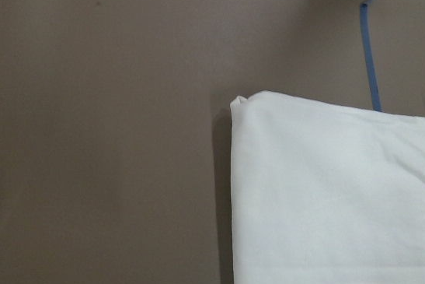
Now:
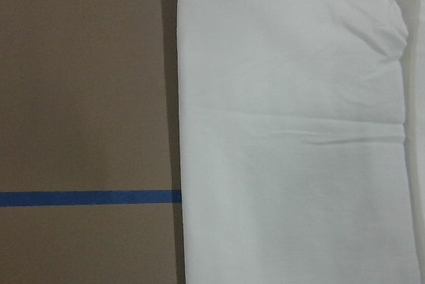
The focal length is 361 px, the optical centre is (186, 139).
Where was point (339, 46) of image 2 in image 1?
[394, 185]
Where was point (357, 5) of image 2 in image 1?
[408, 139]
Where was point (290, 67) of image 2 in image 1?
[346, 212]
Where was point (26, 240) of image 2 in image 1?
out of view
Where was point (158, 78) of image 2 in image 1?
[213, 232]
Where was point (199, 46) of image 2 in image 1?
[255, 196]
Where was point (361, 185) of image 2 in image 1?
out of view
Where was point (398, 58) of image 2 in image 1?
out of view
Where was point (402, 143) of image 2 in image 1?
out of view
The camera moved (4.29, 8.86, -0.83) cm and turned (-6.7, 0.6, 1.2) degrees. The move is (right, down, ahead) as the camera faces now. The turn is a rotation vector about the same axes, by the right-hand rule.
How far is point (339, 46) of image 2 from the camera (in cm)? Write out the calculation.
Same point in image 1: (394, 185)
Lens distortion: small
Corrected for the turn = (394, 185) rotated by (6.7, -0.6, -1.2) degrees = (388, 138)
Shift in y = 138 - 46 = 92 px
Pixels from centre = 138 - 139 = -1 px
Depth = (focal length * move down - pixels from centre * move ahead) / shift = (361 * 8.86 - (-1) * (-0.83)) / 92 = (3198.46 - 0.83) / 92 = 3197.63 / 92 = 34.8 cm
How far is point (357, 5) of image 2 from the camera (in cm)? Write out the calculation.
Same point in image 1: (408, 139)
Lens distortion: small
Corrected for the turn = (408, 139) rotated by (6.7, -0.6, -1.2) degrees = (404, 92)
Shift in y = 92 - 5 = 87 px
Pixels from centre = 92 - 139 = -47 px
Depth = (focal length * move down - pixels from centre * move ahead) / shift = (361 * 8.86 - (-47) * (-0.83)) / 87 = (3198.46 - 39.01) / 87 = 3159.45 / 87 = 36.3 cm
